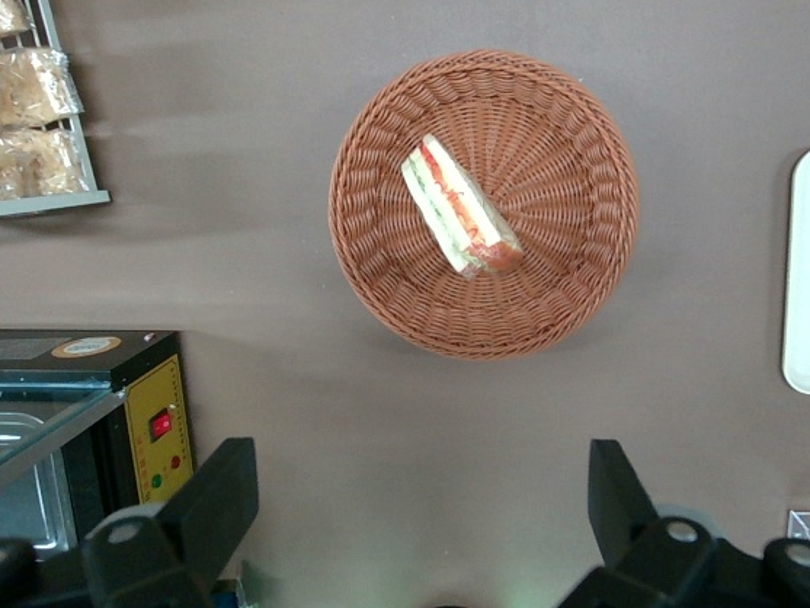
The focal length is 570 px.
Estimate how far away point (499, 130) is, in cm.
55.6
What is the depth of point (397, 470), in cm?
66.0
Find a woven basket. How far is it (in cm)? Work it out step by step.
Pixel: (528, 131)
Edge pixels: (375, 314), (593, 96)
Span in pixels = √((593 − 375)² + (314 − 96)²) = 308 px
Physical span ≈ 29.2 cm
Distance from the camera = focal length × physical span ÷ span in pixels = 570 × 29.2 ÷ 308 = 54.0 cm
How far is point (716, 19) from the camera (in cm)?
53.9
